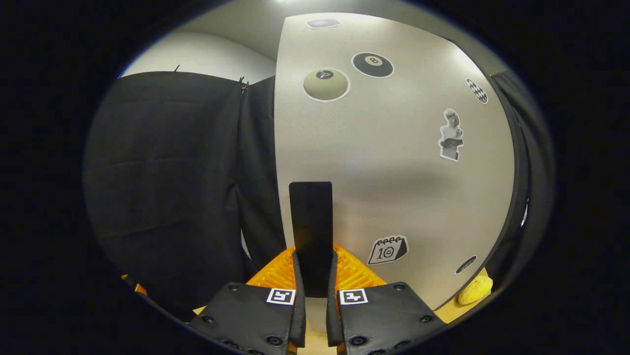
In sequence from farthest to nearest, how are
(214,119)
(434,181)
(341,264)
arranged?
(214,119), (434,181), (341,264)

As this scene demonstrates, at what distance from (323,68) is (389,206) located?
0.634 feet

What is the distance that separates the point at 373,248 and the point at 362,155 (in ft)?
0.363

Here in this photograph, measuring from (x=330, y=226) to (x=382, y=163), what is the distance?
0.267ft

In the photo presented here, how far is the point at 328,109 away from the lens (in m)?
0.153

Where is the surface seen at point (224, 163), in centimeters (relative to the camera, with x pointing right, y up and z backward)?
(-25.0, 5.4, -37.6)

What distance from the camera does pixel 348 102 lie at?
0.147 metres

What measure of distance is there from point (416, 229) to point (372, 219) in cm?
5.3

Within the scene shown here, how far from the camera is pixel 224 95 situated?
359mm

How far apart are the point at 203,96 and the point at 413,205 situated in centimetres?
53.3

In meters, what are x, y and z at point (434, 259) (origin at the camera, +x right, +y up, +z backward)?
(0.155, -0.116, -0.135)

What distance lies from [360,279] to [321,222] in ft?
0.190

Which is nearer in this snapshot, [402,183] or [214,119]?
[402,183]

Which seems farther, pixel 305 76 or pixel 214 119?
pixel 214 119

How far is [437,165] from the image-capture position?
13.0 centimetres

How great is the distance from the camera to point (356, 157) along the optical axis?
148 mm

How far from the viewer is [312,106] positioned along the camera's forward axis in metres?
0.154

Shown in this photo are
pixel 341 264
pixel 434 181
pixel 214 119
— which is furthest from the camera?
pixel 214 119

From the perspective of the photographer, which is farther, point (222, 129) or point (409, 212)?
point (222, 129)

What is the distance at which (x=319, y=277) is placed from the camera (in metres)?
0.119

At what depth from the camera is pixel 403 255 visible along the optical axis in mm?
138

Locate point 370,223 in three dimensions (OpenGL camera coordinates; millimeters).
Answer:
(54, -48, -145)

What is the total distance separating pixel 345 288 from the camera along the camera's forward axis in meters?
0.076
